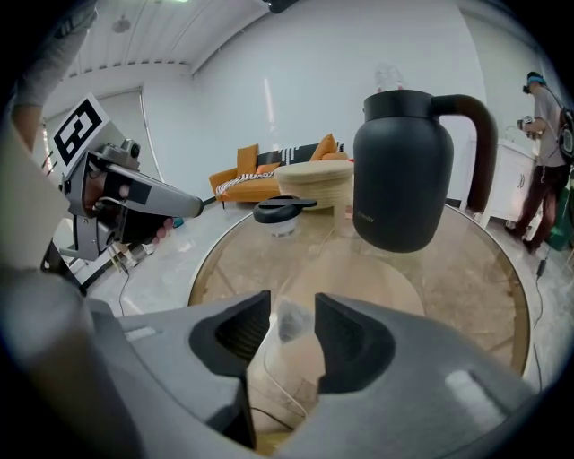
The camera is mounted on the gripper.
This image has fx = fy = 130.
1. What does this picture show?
A wide-angle view from a gripper shows a round table with a dark handled jug on it, in a white room with another hand-held gripper and a person in the background.
2. From the camera, how far is pixel (289,154) (feet)? Round it. Leave out the unit.
5
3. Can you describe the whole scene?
A gripper's grey and black jaws point toward a round, glossy table holding a dark jug with a brown handle and a small container with a black top. Another gripper with a black-and-white square marker is held at the left, and a person wearing headgear stands at the right. Behind the table is an orange sofa with cushions against a white wall.
4. Quick check: how far is pixel (218,166) from the teapot at pixel (404,171) (feet)? Round it. Leave out the unit.
10
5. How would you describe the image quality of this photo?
The room is brightly lit, with strong fisheye distortion and dark corners.
6. How much distance separates the camera from pixel (189,264) (feet)? Round it. Leave out the unit.
3
